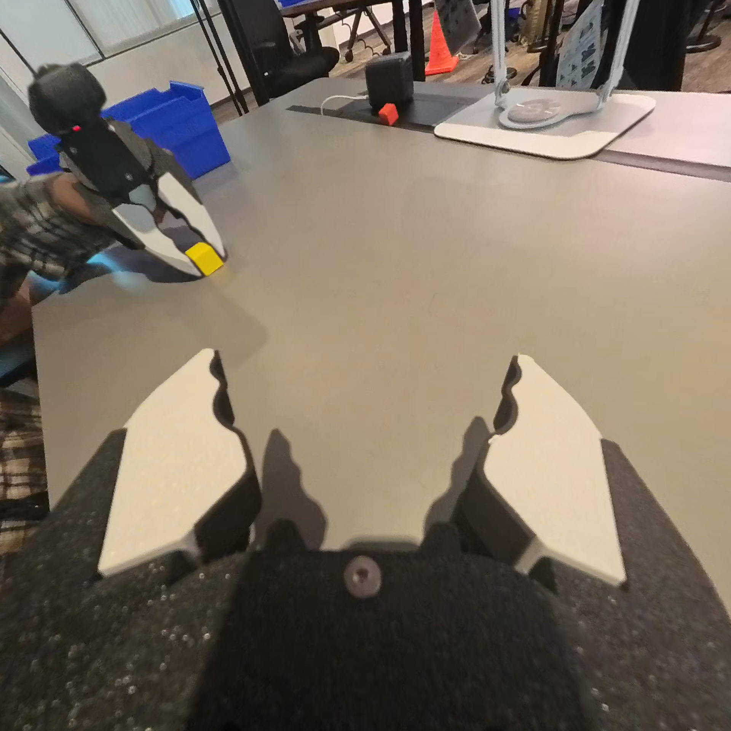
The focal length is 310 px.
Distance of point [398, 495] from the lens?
18 cm

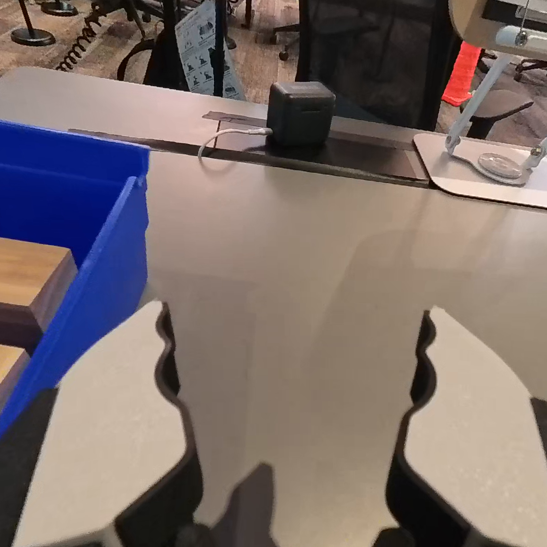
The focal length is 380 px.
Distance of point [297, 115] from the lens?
49 cm

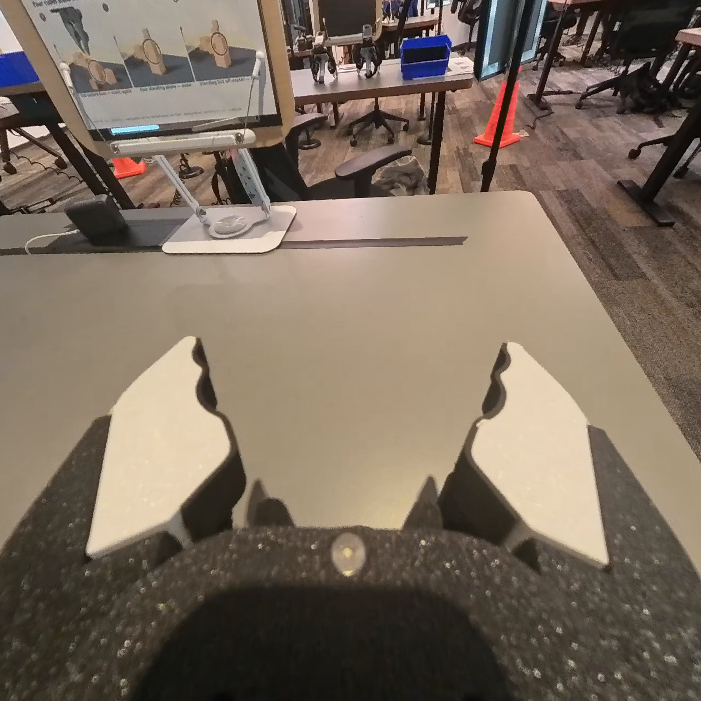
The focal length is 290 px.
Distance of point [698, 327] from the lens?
119 cm

